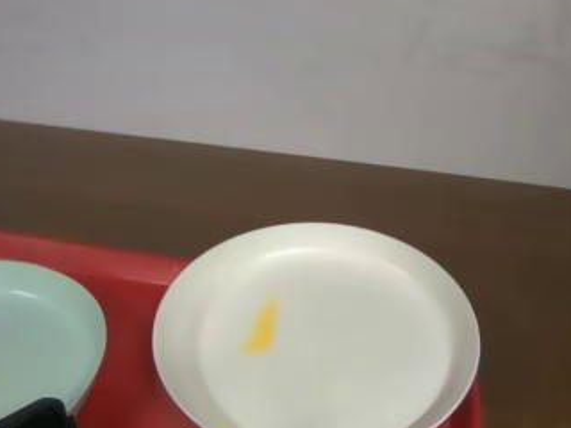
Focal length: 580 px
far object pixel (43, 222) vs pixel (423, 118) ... pixel (423, 118)
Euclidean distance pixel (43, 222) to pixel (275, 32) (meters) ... 0.278
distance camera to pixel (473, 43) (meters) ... 0.546
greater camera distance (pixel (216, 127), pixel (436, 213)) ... pixel (216, 127)
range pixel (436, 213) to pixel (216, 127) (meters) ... 0.257
